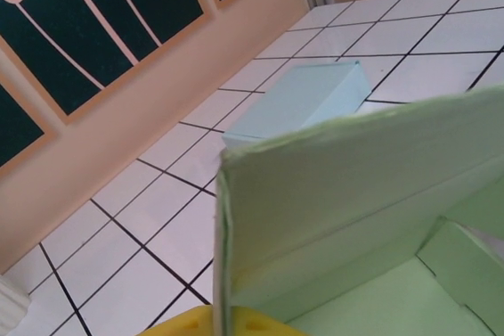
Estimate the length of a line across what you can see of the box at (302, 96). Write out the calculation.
Physical span ≈ 14.9 cm
Edges: (243, 115), (365, 77)
Span in pixels = √((365 - 243)² + (115 - 77)²) = 128 px
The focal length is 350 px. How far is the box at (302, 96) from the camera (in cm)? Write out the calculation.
Distance from the camera = focal length × physical span / span in pixels = 350 × 14.9 / 128 = 40.7 cm
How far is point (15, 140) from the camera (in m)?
0.516
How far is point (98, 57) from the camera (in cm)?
55.2
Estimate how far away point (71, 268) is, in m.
0.446
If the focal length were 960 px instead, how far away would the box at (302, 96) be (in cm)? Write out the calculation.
Distance from the camera = focal length × physical span / span in pixels = 960 × 14.9 / 128 = 111.8 cm
